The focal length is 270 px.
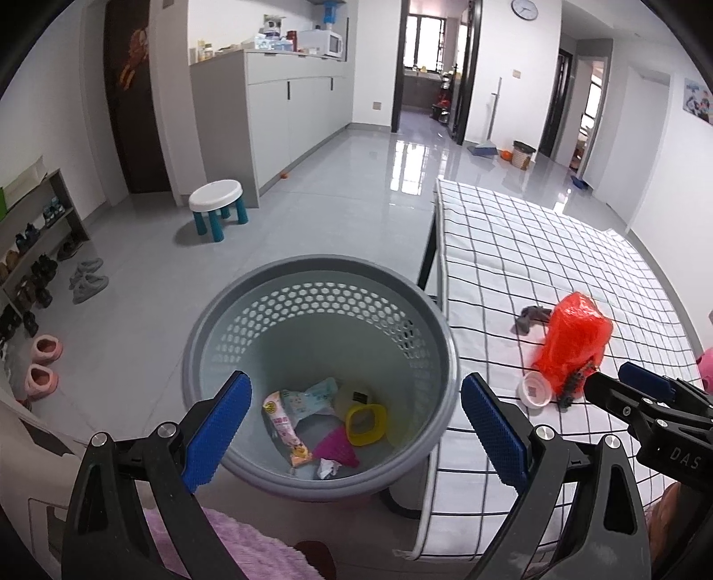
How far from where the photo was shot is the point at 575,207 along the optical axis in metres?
1.876

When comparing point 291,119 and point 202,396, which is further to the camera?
point 291,119

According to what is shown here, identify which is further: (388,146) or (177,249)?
(388,146)

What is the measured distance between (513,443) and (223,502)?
2.236ft

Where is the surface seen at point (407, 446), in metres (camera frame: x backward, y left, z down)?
(-0.187, -0.039, 0.114)

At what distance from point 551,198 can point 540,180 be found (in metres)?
0.499

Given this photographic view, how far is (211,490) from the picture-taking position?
464mm

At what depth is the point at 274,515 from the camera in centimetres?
45.0

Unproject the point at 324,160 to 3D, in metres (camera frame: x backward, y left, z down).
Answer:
(-1.837, 0.246, -1.021)

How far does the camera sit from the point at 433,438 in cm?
18.7

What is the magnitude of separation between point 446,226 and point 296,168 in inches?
63.13

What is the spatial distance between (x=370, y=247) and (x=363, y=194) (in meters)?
0.502

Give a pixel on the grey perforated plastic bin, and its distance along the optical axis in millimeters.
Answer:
(321, 286), 350 millimeters

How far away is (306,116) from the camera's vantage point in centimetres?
155.2

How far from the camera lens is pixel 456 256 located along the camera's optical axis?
0.378 m

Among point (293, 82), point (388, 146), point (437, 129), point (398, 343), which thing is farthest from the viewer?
point (437, 129)

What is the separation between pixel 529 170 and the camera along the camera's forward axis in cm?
235.6

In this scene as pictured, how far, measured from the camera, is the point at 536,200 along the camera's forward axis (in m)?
1.786
